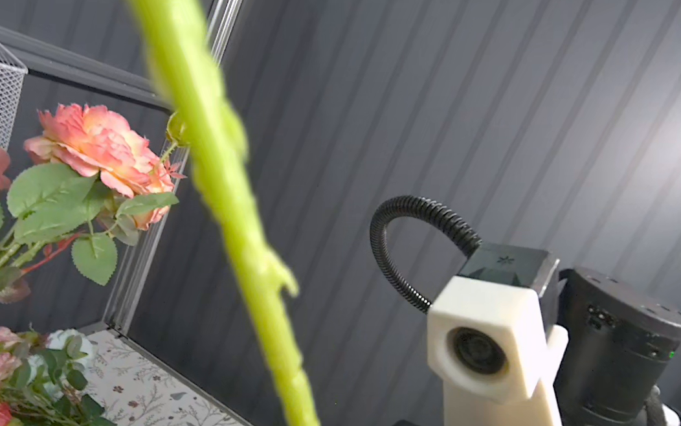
Question: What's the camera depth reading for the surface at x=327, y=78 in m? Digits only.
Answer: 0.797

Question: What's the camera's distance to the surface at x=321, y=185 in m? Digits only.
Answer: 0.808

Question: The surface at x=351, y=241 is less than 2 metres from camera, true?
Answer: Yes

Question: Tell me how far it is between the surface at x=112, y=345 and the surface at x=535, y=156. (Unit: m) Digits only.
Answer: 0.835

Question: Give the depth of the surface at x=112, y=345 relative to the camera. (Unit: m) Digits only.
Answer: 0.852

Question: I want the one farther from the camera, the surface at x=535, y=156 or the surface at x=312, y=8.
Answer: surface at x=312, y=8

